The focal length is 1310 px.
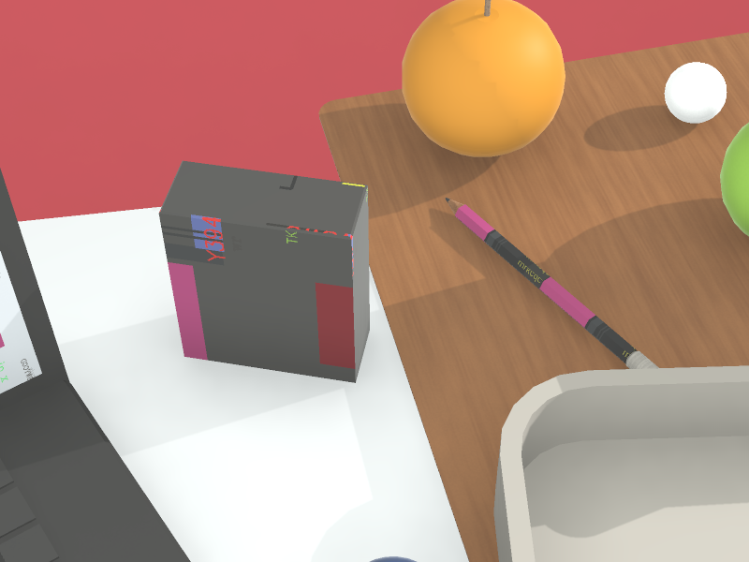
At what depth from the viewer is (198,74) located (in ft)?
3.136

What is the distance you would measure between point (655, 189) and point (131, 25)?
460 mm

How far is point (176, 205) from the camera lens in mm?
471

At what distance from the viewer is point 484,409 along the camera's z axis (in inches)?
20.06

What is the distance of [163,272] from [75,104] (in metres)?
0.436

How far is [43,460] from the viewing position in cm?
48.2

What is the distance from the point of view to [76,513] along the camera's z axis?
1.528 feet

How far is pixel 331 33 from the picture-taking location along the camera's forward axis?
94.6cm

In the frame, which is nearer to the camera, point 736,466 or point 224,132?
point 736,466

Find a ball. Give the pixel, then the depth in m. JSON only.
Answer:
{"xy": [695, 93], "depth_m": 0.604}

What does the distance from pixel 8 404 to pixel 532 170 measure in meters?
0.256

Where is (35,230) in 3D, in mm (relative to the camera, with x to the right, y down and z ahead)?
(-150, -22, 580)

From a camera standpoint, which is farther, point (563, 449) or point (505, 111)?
point (505, 111)

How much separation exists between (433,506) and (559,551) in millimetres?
49

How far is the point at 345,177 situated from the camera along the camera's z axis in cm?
60.0

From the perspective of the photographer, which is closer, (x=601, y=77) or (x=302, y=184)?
(x=302, y=184)

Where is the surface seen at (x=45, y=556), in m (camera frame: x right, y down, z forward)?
(-0.114, 0.095, 0.453)

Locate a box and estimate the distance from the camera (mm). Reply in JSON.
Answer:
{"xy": [269, 269], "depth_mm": 480}

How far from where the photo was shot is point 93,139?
985 millimetres
